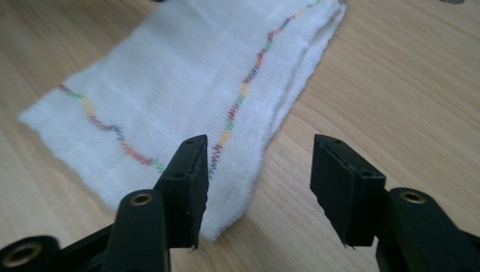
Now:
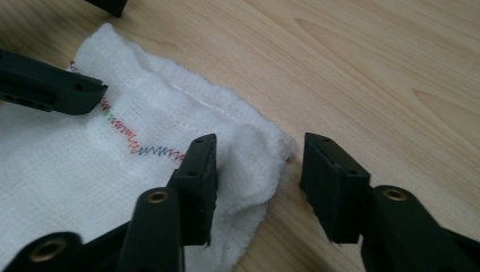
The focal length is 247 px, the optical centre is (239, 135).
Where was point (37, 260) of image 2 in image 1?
on the gripper
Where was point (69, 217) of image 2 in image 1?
[217, 15]
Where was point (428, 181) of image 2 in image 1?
[374, 29]
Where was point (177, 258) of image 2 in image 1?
on the gripper
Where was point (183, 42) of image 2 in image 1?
out of view
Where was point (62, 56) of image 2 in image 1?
out of view
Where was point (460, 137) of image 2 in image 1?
[387, 18]
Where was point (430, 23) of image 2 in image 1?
out of view
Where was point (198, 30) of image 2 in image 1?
out of view
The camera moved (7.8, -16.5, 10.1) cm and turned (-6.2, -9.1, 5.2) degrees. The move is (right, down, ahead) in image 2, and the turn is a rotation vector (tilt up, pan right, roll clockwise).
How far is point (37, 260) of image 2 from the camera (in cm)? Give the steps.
Match in image 1: it moves with the camera, so can't triangulate
Estimated depth ≈ 5.0 cm
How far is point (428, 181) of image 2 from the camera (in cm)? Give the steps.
Match in image 1: (374, 29)
Lens distortion: small
Without the rotation = (374, 29) rotated by (6.2, 9.1, -5.2) degrees = (427, -35)
Parallax in y = -35 - 181 = -216 px
Pixels from centre = -35 - 135 = -170 px
Depth = (focal length × move down - pixels from centre × move ahead) / parallax = (247 × (-16.5) - (-170) × 10.1) / (-216) = (-4075.5 - (-1717)) / (-216) = -2358.5 / (-216) = 10.9 cm
